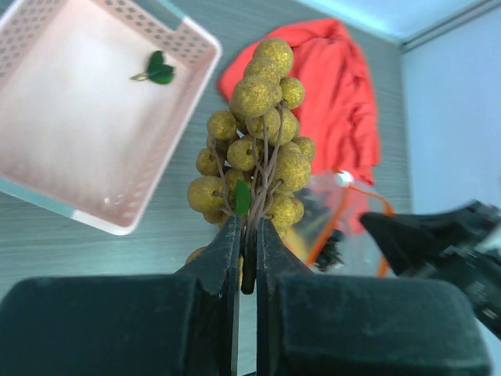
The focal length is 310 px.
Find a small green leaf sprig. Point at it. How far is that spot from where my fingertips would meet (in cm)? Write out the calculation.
Where the fingertips would meet: pixel (246, 224), depth ≈ 14.9 cm
Small green leaf sprig: pixel (157, 68), depth ≈ 45.7 cm
Ahead = object depth - fingertip depth = 45.7 - 14.9 = 30.8 cm
Right of the fingertips ≈ -13.7 cm
Down from the fingertips ≈ -19.8 cm
Straight-line distance = sqrt(ahead^2 + right^2 + down^2) = sqrt(30.8^2 + (-13.7)^2 + (-19.8)^2) = 39.1 cm
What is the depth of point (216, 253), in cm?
9.8
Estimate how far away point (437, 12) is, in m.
0.737
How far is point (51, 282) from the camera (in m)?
0.034
